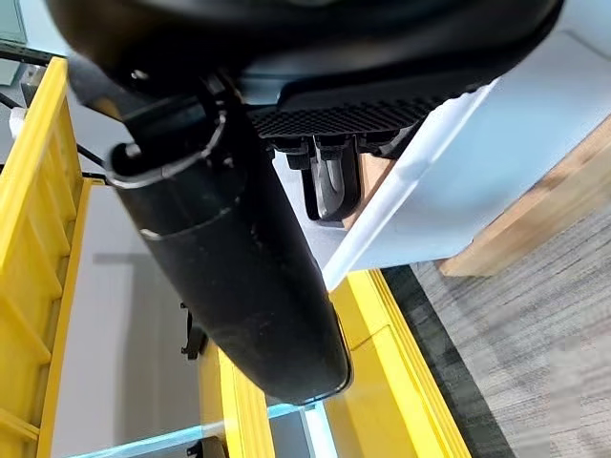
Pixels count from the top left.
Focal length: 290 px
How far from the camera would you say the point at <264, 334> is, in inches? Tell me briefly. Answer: Measured from the camera, the point at <264, 334> is 2.8 inches away.
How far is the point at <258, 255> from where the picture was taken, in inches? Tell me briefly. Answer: The camera is separated from the point at <258, 255> by 2.5 inches.
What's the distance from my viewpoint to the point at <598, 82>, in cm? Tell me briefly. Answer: The distance from the camera to the point at <598, 82> is 29.2 centimetres.
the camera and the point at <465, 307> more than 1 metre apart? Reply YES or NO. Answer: NO
